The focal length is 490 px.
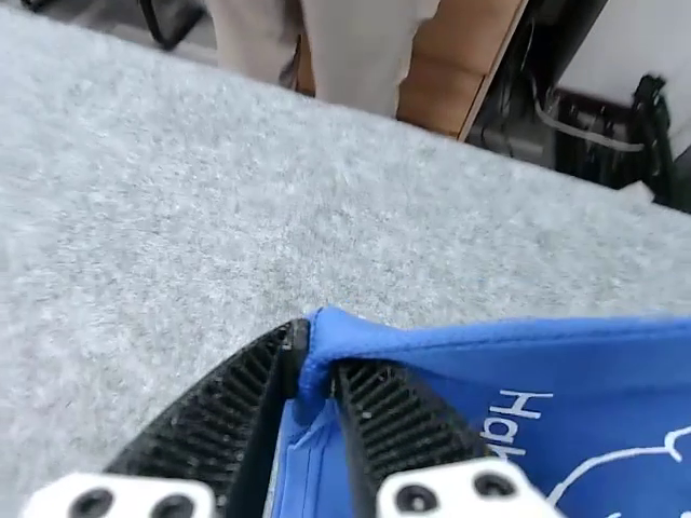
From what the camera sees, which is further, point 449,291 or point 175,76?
point 175,76

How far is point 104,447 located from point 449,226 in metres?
0.240

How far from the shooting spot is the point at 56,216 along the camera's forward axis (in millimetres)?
315

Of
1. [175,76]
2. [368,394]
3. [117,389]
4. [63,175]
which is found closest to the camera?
[368,394]

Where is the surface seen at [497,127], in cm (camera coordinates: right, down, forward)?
(40.0, -30.5, 119.9)

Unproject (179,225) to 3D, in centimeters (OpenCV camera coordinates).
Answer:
(-9.9, -1.8, 31.8)

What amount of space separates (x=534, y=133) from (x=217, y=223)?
1.072 m

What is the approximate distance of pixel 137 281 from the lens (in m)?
0.296

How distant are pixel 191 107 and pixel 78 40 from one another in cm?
13.3

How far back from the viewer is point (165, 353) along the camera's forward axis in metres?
0.273

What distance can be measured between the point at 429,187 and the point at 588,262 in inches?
4.54

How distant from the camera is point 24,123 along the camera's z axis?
36.1 cm

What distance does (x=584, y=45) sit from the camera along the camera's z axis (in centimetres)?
100.8

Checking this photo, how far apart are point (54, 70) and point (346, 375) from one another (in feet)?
1.332

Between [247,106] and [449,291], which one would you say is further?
[247,106]

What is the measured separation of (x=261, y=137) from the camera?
36.9 cm

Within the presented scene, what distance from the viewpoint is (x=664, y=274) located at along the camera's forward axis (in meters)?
0.319

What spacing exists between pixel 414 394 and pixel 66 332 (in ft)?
0.797

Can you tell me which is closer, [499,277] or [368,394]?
[368,394]

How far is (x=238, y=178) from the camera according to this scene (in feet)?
1.127

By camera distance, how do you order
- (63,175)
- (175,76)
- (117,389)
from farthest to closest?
(175,76)
(63,175)
(117,389)

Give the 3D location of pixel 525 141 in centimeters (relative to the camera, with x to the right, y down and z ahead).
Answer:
(46.0, -26.6, 117.8)

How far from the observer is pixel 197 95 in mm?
390
